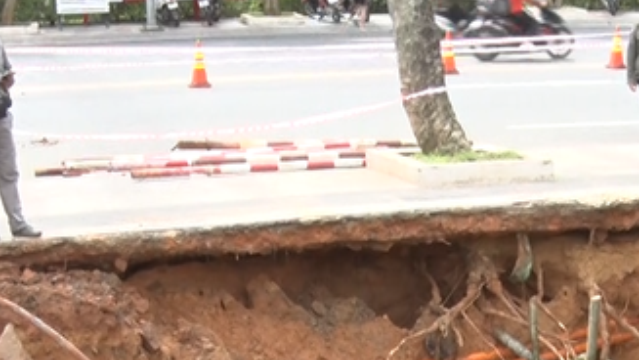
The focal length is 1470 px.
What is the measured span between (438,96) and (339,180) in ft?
3.62

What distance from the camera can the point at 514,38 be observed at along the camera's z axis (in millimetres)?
21478

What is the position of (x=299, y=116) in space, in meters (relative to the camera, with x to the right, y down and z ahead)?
(-0.21, -0.70, 16.45)

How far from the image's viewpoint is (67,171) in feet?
40.7

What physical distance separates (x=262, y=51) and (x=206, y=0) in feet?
19.0

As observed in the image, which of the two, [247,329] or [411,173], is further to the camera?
[411,173]

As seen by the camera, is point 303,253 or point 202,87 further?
point 202,87

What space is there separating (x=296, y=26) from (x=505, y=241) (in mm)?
19296

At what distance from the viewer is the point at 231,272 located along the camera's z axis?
31.9 feet

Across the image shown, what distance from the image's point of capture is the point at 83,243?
910cm

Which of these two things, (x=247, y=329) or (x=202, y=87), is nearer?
(x=247, y=329)

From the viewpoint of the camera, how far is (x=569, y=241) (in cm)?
1003

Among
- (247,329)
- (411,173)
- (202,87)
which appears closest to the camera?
(247,329)

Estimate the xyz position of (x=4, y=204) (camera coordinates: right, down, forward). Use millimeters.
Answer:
(-1921, 153, 9161)

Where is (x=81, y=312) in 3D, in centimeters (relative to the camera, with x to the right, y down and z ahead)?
(-137, 76, 857)

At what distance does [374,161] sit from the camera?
39.7 feet

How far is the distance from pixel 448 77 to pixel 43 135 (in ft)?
20.5

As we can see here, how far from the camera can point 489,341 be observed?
9959 millimetres

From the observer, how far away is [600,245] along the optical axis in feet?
32.9

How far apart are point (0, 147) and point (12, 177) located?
0.19 meters

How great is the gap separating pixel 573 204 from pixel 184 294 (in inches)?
105

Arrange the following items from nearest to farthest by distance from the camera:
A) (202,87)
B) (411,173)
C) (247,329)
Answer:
(247,329) → (411,173) → (202,87)

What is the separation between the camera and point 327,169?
12.3 meters
